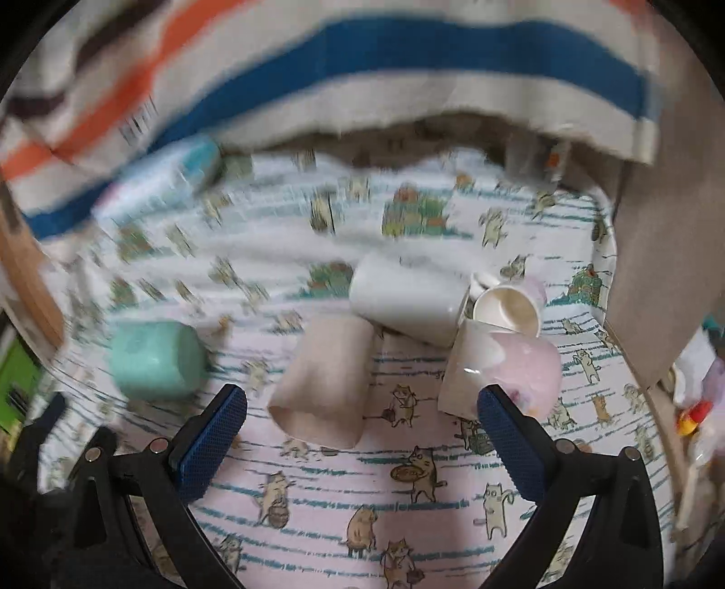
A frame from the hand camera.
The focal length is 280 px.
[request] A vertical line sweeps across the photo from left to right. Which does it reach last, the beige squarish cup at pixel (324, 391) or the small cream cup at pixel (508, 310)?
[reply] The small cream cup.
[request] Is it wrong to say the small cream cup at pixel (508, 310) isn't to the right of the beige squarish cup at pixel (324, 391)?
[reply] Yes.
